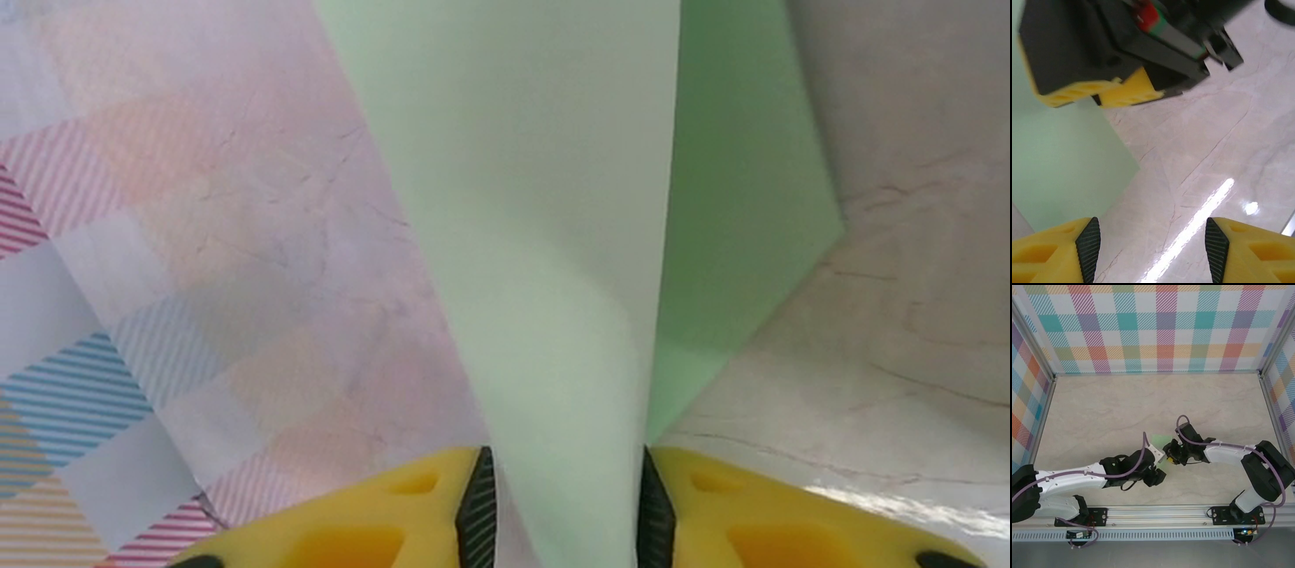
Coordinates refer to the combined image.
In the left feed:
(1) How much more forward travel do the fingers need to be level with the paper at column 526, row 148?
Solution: approx. 2 in
